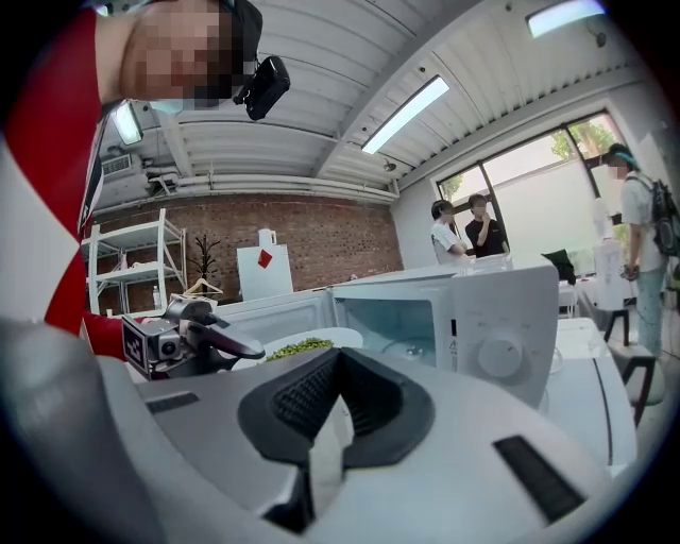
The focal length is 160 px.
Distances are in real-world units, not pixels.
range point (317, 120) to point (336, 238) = 5.7 feet.
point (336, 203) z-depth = 9.4 feet.
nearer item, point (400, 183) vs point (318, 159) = Point (318, 159).
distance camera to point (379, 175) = 8.2 feet.
